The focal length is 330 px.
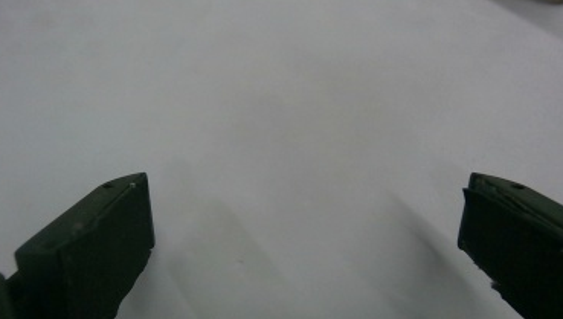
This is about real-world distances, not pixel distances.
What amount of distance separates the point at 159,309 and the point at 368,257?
6.6 centimetres

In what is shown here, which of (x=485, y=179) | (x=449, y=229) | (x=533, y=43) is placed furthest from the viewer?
(x=533, y=43)

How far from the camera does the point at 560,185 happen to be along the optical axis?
0.12 meters

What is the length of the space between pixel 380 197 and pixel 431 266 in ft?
0.09

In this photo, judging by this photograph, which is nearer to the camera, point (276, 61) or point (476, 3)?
point (276, 61)

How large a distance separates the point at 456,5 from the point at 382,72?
6.1cm

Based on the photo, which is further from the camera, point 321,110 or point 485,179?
point 321,110

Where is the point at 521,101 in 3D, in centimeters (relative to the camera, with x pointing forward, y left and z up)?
(13.7, -9.8, 2.4)

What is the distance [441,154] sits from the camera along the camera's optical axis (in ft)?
0.41

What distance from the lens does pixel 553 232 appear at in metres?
0.06

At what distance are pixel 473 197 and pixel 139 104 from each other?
0.12 meters

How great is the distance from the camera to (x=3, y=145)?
0.396 feet

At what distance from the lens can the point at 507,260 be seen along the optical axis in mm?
73

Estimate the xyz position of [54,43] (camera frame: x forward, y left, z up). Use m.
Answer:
(0.145, 0.101, 0.051)

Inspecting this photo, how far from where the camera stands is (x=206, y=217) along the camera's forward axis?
0.363 ft

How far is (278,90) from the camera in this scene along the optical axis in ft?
0.45

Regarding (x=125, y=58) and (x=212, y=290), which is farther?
(x=125, y=58)

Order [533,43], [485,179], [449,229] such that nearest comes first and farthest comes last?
[485,179] → [449,229] → [533,43]

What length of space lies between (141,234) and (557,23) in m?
0.20

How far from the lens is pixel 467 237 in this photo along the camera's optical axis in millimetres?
85

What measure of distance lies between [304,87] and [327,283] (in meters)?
0.08

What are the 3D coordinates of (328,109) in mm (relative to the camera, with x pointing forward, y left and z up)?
(132, -19, 20)

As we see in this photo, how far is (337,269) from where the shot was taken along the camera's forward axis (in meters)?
0.10
